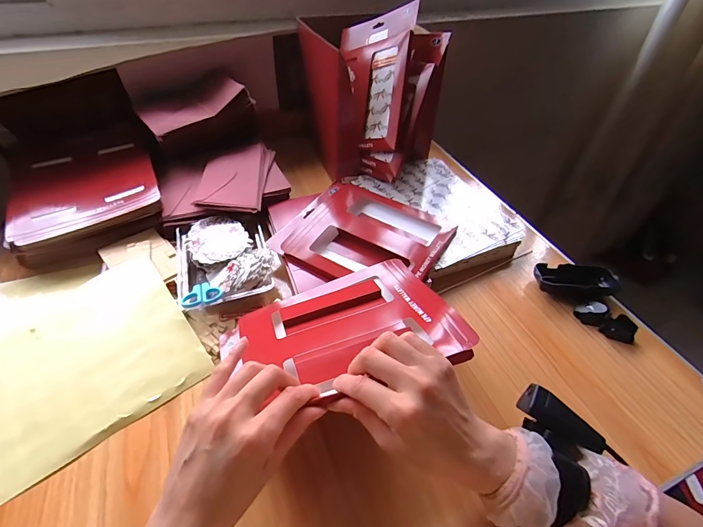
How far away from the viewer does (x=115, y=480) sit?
0.36 meters

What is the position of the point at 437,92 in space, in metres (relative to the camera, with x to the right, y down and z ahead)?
(0.155, -0.304, 0.636)

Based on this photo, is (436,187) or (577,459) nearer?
(577,459)

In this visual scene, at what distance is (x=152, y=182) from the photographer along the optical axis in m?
0.59

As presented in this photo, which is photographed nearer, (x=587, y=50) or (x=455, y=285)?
(x=455, y=285)

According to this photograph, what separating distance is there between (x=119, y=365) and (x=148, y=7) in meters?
0.63

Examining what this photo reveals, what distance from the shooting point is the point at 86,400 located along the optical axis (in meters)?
0.40

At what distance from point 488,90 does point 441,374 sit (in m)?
1.58

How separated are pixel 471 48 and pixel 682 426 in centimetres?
152.3

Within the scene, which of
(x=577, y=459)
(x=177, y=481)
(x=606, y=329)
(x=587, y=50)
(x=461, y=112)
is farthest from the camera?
(x=461, y=112)

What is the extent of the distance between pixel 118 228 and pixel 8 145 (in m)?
0.28

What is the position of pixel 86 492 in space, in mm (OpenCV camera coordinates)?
(-252, 218, 357)

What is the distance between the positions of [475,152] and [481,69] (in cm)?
39.9

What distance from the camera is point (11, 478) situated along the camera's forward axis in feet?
1.19

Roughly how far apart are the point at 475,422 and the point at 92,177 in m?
0.67

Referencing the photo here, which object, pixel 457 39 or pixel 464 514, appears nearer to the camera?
pixel 464 514

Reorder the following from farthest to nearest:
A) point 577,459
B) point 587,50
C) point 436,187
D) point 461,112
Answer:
1. point 461,112
2. point 587,50
3. point 436,187
4. point 577,459

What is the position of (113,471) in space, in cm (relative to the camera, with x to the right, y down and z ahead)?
(-23.4, 20.5, 36.8)

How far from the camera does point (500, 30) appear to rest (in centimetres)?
132.5

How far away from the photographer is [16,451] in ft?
1.23

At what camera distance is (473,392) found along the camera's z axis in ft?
1.39

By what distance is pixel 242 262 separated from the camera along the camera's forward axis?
50.9cm

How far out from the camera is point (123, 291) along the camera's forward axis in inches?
19.57
